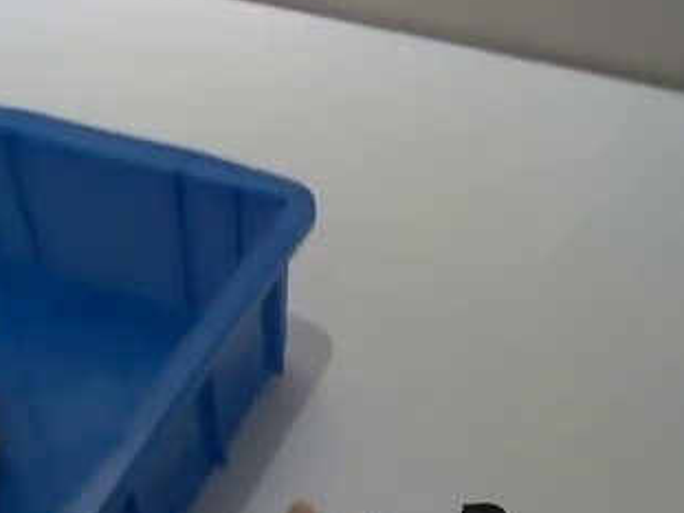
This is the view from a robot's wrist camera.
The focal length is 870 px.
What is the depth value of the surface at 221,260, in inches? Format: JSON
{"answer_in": 12.6}
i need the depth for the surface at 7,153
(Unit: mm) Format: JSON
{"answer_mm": 327}
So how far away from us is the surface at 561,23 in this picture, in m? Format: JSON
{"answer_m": 0.508}
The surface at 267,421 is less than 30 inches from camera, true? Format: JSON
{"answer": true}
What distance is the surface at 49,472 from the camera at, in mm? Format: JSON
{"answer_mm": 284}
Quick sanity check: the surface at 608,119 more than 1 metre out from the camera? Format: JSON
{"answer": false}
